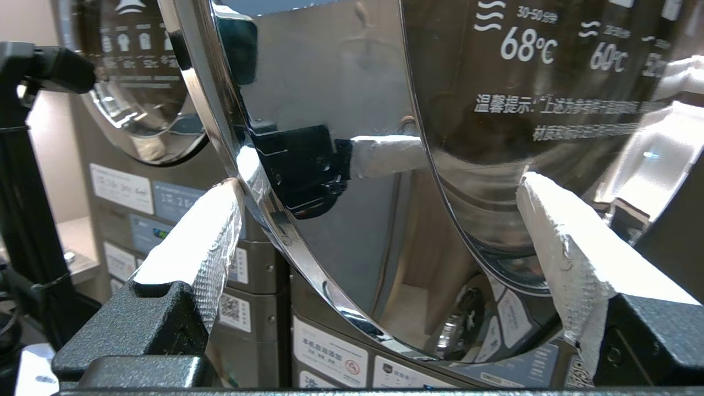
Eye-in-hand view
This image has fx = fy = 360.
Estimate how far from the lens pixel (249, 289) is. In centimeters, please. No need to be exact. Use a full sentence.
From where the picture was taken, pixel (249, 289) is about 81 centimeters away.
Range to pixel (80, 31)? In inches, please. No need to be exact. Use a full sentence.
Pixel (80, 31) appears at a camera distance of 33 inches.
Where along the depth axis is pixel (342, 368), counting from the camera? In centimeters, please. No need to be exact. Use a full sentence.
The distance between the lens and pixel (342, 368) is 72 centimeters.
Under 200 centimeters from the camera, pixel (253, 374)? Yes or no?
yes
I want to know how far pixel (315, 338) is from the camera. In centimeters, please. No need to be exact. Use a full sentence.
The camera sees pixel (315, 338) at a depth of 74 centimeters.
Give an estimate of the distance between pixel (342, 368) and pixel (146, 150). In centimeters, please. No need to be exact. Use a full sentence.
Measured in 3D, the distance from pixel (342, 368) to pixel (146, 150) is 65 centimeters.
